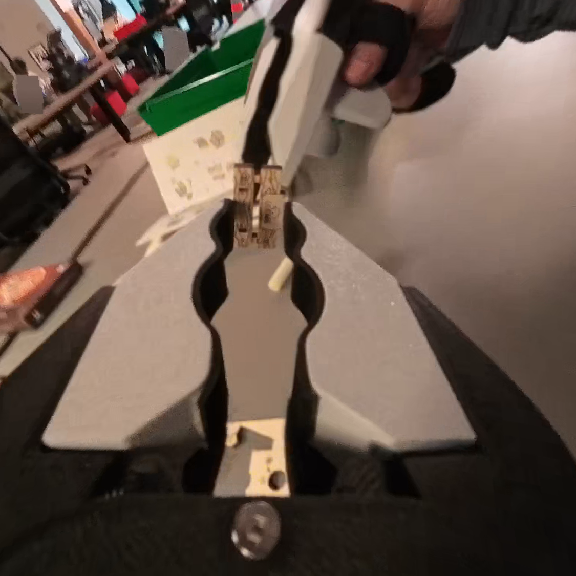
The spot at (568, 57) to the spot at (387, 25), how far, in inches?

10.3 inches.

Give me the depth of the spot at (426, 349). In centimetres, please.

8.3 centimetres.

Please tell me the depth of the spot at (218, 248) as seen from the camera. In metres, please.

0.107 metres.

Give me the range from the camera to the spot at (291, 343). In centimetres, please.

26.6 centimetres.

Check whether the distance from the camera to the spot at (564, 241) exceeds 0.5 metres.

No.

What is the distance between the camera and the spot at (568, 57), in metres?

0.347 metres.

